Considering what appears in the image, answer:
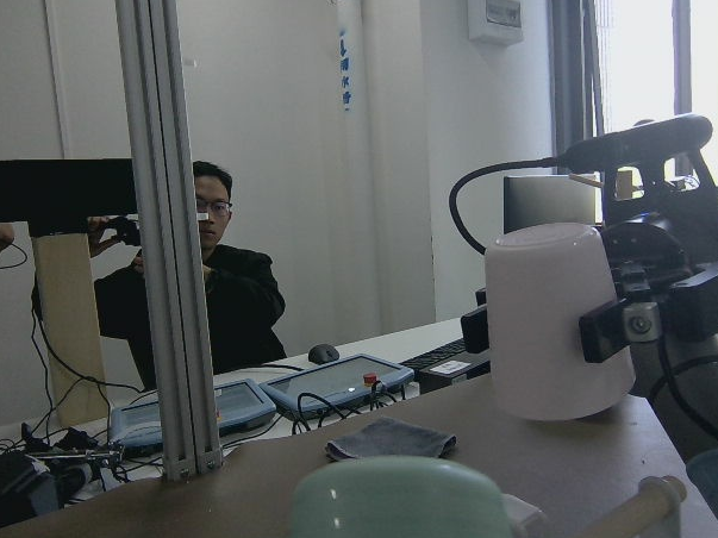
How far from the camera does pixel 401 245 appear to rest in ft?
8.75

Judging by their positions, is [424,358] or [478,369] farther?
[424,358]

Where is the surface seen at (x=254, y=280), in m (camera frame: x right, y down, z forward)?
(-0.313, 0.034, 1.651)

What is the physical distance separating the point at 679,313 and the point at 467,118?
2490mm

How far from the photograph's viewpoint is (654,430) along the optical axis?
0.72 m

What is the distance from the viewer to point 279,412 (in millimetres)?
1113

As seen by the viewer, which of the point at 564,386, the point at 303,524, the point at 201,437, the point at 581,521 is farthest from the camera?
the point at 201,437

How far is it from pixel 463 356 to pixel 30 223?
93.4cm

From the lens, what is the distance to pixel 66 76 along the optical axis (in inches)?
89.37

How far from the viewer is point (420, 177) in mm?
2524

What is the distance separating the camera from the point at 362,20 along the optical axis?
263.6 cm

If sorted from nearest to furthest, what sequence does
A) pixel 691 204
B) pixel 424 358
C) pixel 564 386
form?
pixel 564 386 → pixel 691 204 → pixel 424 358

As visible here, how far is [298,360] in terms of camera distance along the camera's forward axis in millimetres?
1533

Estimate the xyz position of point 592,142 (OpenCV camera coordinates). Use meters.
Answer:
(0.153, -0.083, 0.364)

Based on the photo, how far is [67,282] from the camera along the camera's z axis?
3.703 feet

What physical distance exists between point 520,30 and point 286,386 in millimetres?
2287

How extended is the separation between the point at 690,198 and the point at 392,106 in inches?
92.53

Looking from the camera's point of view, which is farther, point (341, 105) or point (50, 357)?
point (341, 105)

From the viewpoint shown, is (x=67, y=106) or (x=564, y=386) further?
(x=67, y=106)

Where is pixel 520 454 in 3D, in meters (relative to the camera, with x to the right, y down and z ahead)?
(0.198, 0.227, 0.680)

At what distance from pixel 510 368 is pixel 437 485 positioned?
0.517 feet

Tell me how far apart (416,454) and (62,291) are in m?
0.83

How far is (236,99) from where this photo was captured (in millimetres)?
2633
